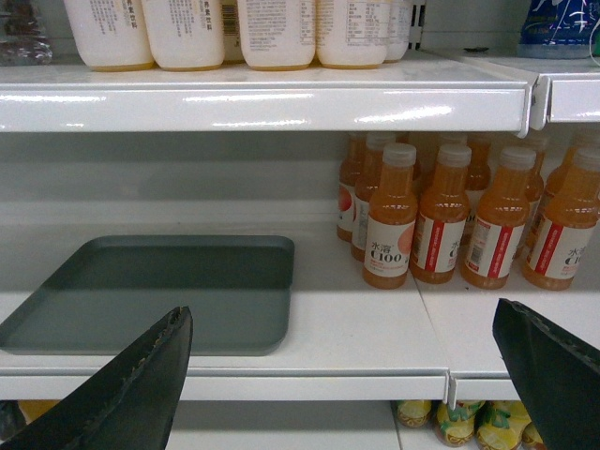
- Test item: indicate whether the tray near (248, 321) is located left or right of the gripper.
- left
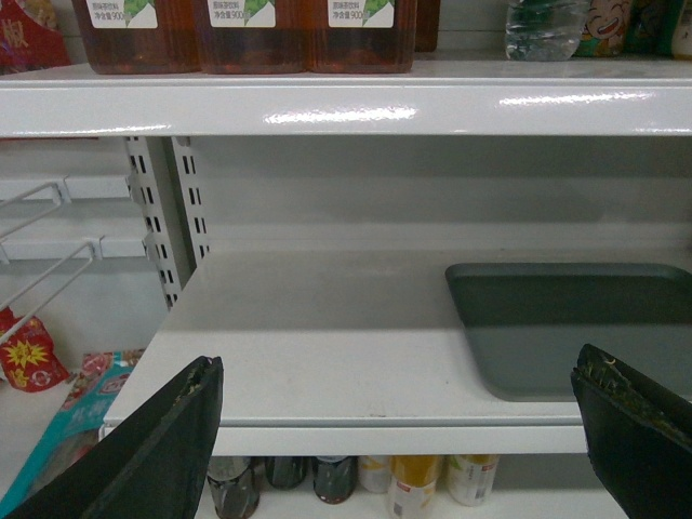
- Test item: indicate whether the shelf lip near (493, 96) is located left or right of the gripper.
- right
